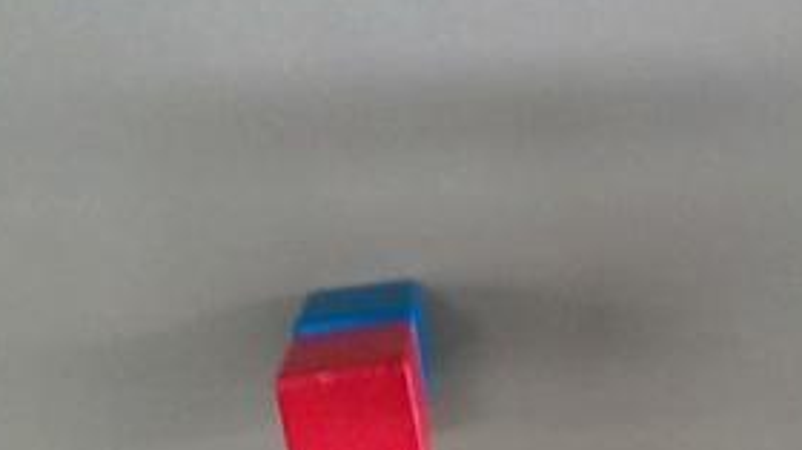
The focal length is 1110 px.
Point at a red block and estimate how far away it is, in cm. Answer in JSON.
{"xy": [348, 388], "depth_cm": 39.3}
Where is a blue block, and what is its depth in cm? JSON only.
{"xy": [388, 302], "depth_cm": 46.2}
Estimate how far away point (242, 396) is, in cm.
49.6
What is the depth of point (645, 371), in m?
0.50
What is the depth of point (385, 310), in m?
0.45
